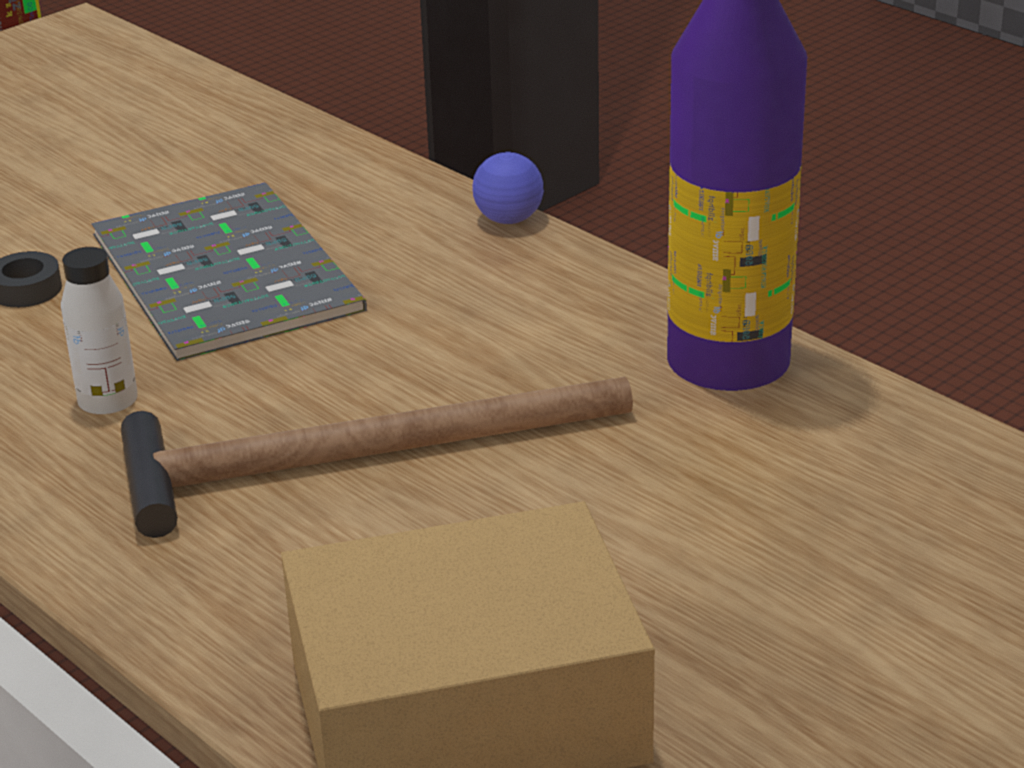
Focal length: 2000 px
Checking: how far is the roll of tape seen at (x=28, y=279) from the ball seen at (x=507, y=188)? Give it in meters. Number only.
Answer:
0.37
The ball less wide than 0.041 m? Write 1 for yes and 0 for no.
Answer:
0
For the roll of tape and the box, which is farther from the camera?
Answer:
roll of tape
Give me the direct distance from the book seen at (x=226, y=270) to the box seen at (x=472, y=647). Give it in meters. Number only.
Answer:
0.58
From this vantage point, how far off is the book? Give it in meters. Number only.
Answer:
1.54
